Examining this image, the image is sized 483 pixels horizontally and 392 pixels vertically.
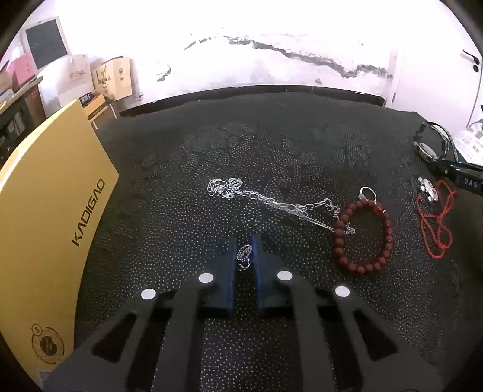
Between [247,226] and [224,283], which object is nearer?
[224,283]

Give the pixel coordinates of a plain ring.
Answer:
(368, 193)

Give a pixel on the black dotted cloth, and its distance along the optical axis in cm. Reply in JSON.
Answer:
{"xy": [301, 145], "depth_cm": 19.6}

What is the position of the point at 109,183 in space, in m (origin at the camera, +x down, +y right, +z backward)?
(-0.014, -0.144, -0.161)

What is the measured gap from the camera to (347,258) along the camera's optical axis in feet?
0.368

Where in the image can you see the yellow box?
(45,217)

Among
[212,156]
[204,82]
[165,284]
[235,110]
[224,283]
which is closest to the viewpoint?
[224,283]

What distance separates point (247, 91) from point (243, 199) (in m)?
1.409

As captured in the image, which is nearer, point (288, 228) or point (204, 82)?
point (288, 228)

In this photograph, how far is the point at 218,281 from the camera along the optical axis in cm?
7.9

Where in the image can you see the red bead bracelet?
(362, 238)

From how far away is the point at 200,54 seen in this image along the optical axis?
3.374 ft

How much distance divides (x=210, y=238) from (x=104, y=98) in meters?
1.404

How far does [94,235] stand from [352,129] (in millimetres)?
344

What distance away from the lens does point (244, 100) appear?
0.282 metres

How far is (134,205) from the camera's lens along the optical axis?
156mm

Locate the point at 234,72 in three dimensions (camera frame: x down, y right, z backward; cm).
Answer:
(-92.7, -6.6, -117.4)

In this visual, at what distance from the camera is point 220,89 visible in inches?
49.94

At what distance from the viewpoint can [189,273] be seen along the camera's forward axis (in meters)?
0.116

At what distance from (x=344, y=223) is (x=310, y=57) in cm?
150.9

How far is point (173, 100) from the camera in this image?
1.289 m

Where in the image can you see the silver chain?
(272,202)

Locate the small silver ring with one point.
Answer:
[244, 255]
